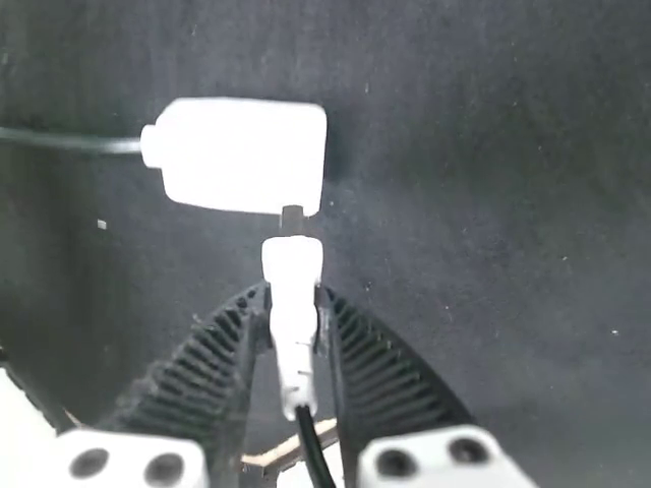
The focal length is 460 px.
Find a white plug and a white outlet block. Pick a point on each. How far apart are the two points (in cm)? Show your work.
White plug: at (293, 268), depth ≈ 12.3 cm
White outlet block: at (239, 153), depth ≈ 13.8 cm
Gap in the image plane ≈ 3.8 cm
Depth gap = 13.8 − 12.3 = 1.5 cm
Distance = √(gap in the image plane² + depth gap²) = √(3.8² + 1.5²) = 4.1 cm
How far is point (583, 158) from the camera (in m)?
0.152
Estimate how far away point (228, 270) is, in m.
0.182
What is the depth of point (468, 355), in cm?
20.2
